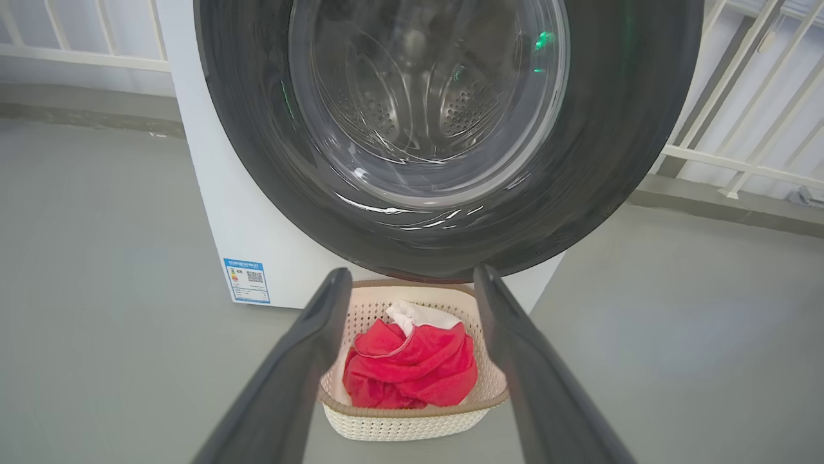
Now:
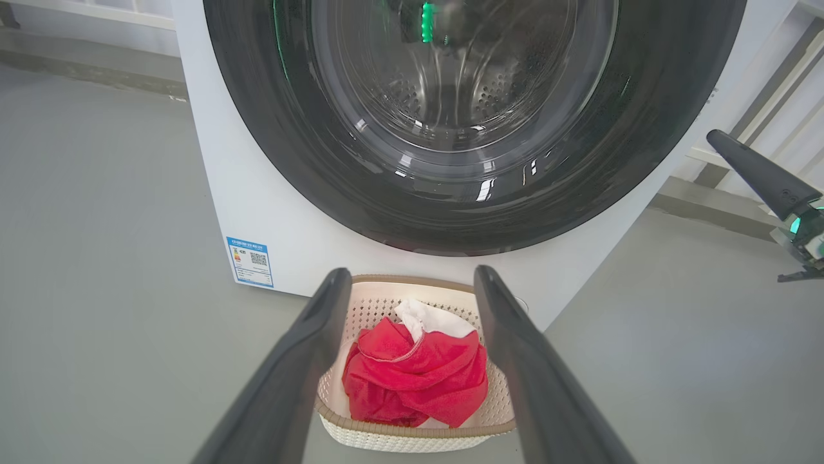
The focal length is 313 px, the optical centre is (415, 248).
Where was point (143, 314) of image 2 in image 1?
[146, 340]
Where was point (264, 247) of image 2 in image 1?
[259, 265]
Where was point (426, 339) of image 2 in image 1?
[417, 332]
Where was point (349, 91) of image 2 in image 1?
[329, 117]
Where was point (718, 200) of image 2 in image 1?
[679, 188]
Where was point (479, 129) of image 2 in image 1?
[449, 142]
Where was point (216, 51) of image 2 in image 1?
[211, 92]
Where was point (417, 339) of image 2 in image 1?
[408, 333]
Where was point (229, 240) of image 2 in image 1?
[226, 261]
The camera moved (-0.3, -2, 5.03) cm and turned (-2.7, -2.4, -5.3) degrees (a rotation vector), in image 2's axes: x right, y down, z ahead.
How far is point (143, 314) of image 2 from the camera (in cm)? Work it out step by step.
Same point in image 1: (146, 340)
Lens distortion: too large to triangulate
Estimated depth ~ 55.2 cm
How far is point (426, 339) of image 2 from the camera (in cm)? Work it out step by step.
Same point in image 1: (417, 332)
Lens distortion: small
Corrected for the turn = (417, 332) rotated by (2.7, 2.4, 5.3) degrees = (423, 317)
Shift in y = 317 - 339 = -22 px
Pixels from centre = 317 - 248 = 69 px
Depth = (focal length * move down - pixels from centre * move ahead) / shift = (313 * (-2) - 69 * 5.03) / (-22) = (-626 - 347.07) / (-22) = -973.07 / (-22) = 44.2 cm
